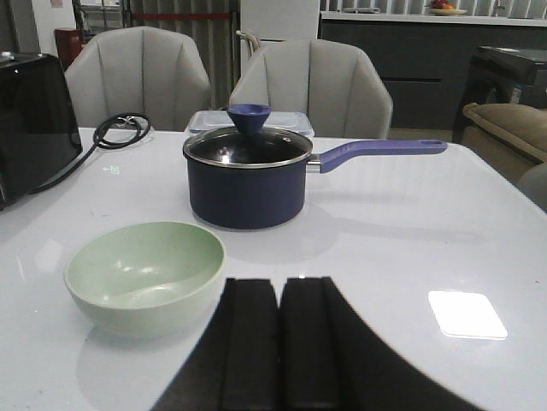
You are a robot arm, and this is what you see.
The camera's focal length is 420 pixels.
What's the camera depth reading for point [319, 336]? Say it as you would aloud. Nine centimetres
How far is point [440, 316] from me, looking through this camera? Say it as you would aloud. Forty centimetres
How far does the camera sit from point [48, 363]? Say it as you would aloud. Thirty-four centimetres
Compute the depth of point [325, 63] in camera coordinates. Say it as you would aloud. One hundred twenty-nine centimetres
